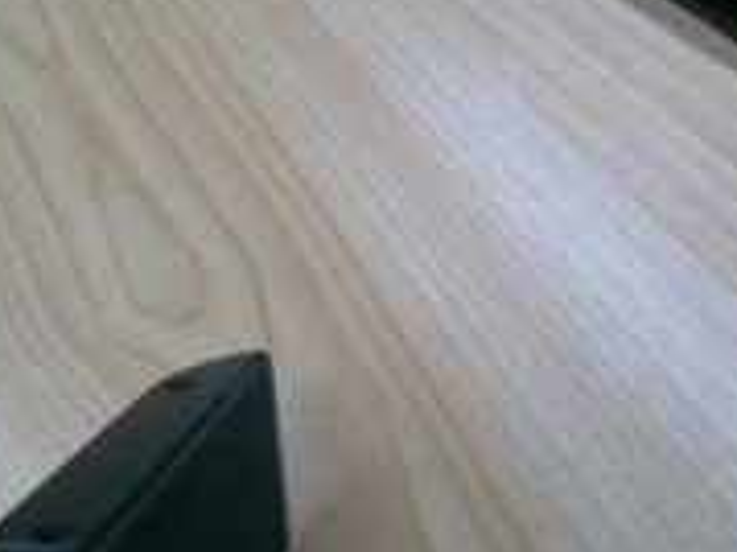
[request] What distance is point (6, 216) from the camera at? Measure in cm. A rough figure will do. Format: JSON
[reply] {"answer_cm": 14}
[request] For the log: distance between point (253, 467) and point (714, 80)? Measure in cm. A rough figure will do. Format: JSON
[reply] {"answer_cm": 9}
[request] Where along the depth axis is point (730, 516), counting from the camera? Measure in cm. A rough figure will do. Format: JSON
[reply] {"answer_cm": 10}
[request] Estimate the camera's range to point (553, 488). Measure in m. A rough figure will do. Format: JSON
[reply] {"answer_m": 0.10}
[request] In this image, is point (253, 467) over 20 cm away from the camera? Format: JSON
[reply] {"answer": false}
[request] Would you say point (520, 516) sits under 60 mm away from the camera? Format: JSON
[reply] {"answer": false}
